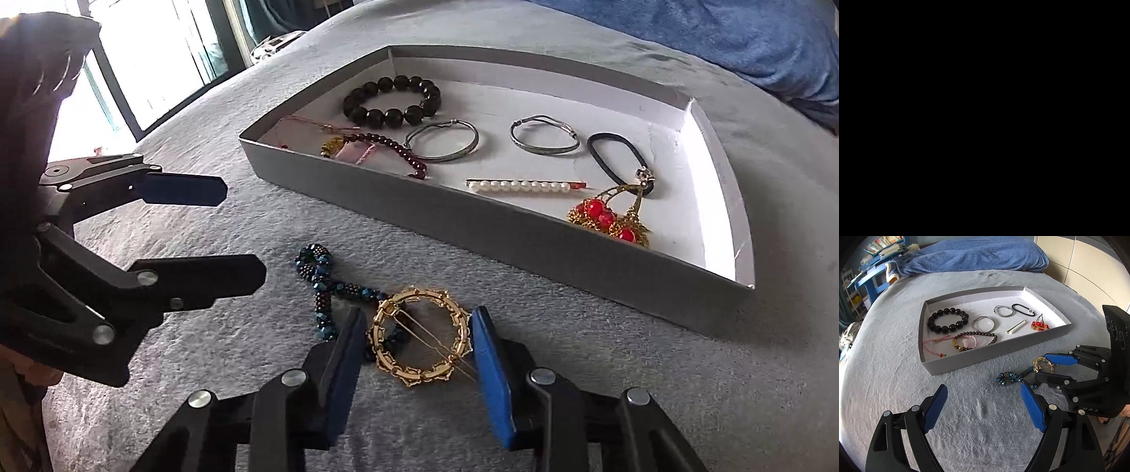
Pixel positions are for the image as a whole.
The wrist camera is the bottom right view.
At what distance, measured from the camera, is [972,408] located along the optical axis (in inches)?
4.92

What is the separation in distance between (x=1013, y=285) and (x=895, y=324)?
457mm

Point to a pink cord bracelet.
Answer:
(933,345)

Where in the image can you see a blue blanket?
(981, 254)

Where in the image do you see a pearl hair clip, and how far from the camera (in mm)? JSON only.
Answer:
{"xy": [1016, 329], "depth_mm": 207}

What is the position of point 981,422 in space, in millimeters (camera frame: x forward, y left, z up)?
(115, 4, -78)

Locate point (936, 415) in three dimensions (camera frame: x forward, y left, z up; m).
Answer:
(0.079, 0.041, -0.051)

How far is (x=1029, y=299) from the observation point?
0.936ft

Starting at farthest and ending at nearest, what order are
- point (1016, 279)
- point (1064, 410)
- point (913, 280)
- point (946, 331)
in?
point (913, 280), point (1016, 279), point (946, 331), point (1064, 410)

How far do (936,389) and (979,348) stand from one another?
8.0cm

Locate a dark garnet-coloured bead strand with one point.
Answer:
[983, 336]

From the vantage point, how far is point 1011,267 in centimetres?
65.0

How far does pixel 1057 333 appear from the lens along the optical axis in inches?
7.49

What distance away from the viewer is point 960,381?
145mm

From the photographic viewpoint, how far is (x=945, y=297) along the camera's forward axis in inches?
9.12

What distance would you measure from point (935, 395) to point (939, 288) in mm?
415

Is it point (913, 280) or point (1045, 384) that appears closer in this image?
point (1045, 384)

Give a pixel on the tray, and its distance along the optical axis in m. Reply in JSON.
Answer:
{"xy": [975, 361], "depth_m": 0.155}

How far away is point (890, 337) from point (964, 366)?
0.202 meters

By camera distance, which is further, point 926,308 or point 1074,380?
point 926,308

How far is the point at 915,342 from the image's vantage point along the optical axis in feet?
0.602

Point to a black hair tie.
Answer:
[1022,309]

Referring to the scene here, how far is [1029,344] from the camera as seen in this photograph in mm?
178
